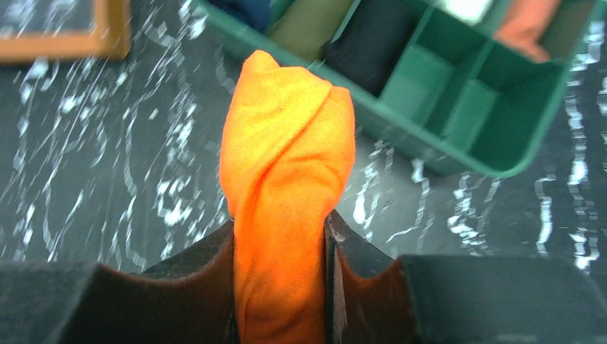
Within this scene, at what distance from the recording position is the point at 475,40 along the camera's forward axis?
0.281m

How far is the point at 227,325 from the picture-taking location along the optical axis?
88mm

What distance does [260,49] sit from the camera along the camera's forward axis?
9.44 inches

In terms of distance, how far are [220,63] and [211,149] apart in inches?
3.51

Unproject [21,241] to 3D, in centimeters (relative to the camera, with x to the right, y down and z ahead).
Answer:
(-26.6, 6.3, 28.8)

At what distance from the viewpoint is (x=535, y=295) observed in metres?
0.031

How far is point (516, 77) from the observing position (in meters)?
0.293

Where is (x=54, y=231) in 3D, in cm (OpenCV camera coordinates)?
(-23.7, 5.3, 29.1)

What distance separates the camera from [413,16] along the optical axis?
0.925ft

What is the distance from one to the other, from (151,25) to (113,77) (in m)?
0.066

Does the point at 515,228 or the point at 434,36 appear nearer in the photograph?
the point at 434,36

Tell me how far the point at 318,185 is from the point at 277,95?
1.43 inches

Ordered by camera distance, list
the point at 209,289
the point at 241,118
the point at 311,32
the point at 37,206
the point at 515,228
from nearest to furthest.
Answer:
the point at 209,289 → the point at 241,118 → the point at 311,32 → the point at 37,206 → the point at 515,228

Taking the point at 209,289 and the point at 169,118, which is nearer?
the point at 209,289

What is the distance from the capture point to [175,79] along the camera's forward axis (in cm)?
31.2

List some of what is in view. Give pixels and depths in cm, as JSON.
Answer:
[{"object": "bright orange underwear", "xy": [286, 165], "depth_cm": 10.9}, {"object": "green divided bin", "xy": [457, 154], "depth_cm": 23.7}]

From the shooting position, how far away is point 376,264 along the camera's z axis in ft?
0.249

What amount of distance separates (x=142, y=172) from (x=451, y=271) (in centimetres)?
32.0
